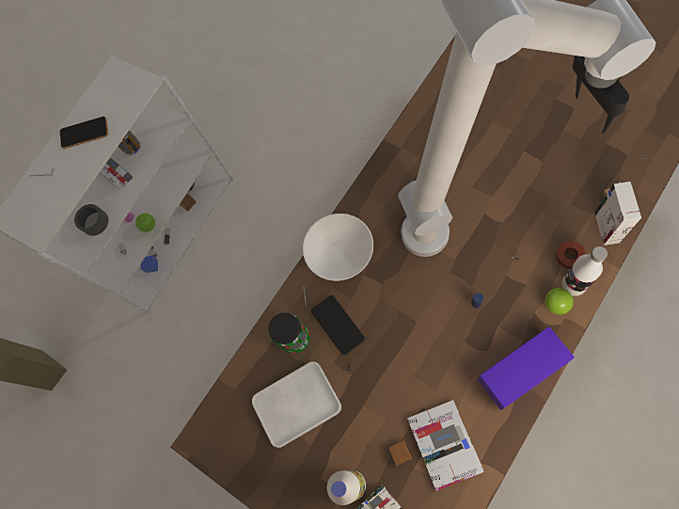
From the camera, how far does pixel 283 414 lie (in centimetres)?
145.4

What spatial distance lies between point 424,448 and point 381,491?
13.9cm

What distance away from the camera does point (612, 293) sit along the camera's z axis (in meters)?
2.247

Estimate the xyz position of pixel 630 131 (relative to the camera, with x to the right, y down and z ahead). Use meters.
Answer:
(0.776, -0.328, 1.578)

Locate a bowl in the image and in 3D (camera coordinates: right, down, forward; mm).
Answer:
(338, 246), at (-4, -20, 1579)

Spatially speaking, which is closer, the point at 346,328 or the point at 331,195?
the point at 346,328

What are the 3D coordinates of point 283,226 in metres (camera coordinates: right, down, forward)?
(-0.239, -0.120, 2.529)

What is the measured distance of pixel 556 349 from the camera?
4.431 ft

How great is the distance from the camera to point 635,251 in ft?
7.505

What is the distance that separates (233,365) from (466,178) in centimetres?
78.9

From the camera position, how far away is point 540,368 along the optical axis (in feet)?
4.402

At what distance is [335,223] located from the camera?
157.4 centimetres

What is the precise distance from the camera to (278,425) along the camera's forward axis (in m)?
1.446

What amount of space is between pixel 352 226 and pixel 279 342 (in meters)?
0.377

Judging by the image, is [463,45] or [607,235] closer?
[463,45]

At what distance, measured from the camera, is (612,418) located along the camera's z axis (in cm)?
210.2

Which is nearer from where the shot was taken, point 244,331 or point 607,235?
point 607,235

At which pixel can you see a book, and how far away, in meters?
[445, 445], 1.370 meters

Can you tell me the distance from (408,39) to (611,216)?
5.444 feet
